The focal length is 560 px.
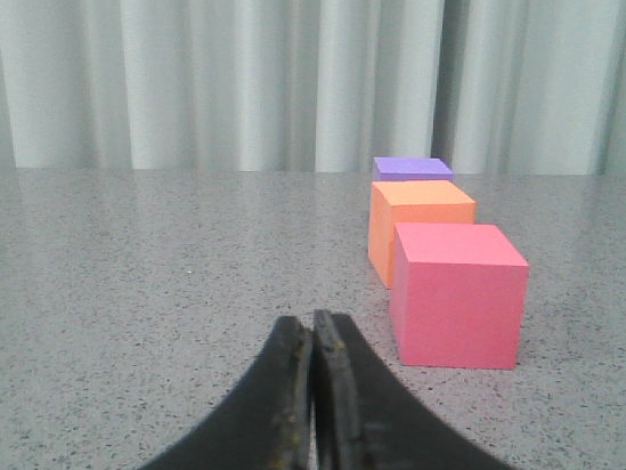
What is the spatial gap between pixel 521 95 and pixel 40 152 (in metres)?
0.593

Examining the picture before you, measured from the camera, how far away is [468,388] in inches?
11.38

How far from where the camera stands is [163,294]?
37.6 centimetres

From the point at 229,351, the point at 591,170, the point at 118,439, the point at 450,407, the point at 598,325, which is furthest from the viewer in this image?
the point at 591,170

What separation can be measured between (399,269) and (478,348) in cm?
5.9

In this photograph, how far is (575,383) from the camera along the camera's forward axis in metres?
0.295

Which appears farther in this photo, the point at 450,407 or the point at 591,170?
the point at 591,170

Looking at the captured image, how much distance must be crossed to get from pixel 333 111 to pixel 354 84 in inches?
1.55

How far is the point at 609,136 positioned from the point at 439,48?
0.258m

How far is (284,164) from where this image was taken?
28.49 inches

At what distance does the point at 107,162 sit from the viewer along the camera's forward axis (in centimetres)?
72.5

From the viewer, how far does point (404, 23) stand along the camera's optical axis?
0.640 m

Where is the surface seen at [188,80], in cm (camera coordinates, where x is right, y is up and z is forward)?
(-15.2, 18.9, 68.7)

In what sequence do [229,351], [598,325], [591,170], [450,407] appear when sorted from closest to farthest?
[450,407] < [229,351] < [598,325] < [591,170]

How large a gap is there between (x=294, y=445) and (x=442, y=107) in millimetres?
667

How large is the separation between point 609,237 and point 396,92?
0.954ft

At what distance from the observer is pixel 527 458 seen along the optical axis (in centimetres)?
24.4

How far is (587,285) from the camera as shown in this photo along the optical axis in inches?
16.00

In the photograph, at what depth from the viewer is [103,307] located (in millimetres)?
358

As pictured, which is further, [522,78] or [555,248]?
[522,78]

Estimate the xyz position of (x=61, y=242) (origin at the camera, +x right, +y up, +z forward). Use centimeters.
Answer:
(-20.7, -0.6, 46.3)

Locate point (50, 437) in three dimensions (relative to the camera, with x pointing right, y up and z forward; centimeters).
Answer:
(-11.4, -8.8, 24.7)

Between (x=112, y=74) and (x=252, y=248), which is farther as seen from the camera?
(x=112, y=74)
